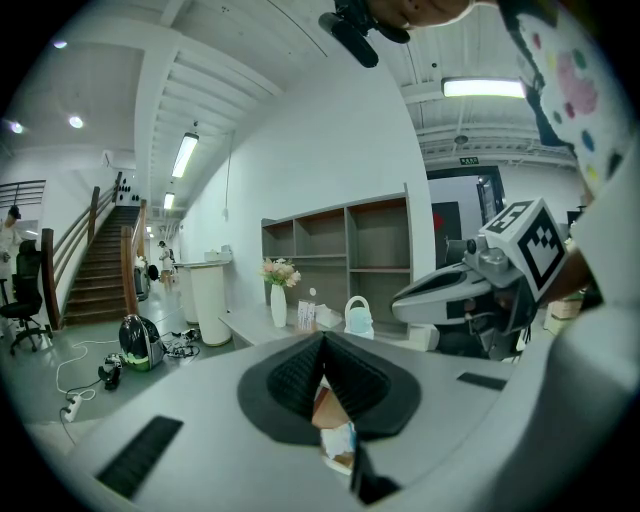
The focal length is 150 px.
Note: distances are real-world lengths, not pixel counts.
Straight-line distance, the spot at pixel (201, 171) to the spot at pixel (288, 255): 10 feet.
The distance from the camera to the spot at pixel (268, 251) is 3 feet.
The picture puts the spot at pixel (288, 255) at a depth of 3 feet.
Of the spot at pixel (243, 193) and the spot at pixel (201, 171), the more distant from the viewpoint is the spot at pixel (201, 171).
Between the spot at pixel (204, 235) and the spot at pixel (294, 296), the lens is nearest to the spot at pixel (294, 296).
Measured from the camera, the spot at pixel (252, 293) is 4 feet away.
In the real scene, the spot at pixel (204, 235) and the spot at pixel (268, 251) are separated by 7 feet, point to point.
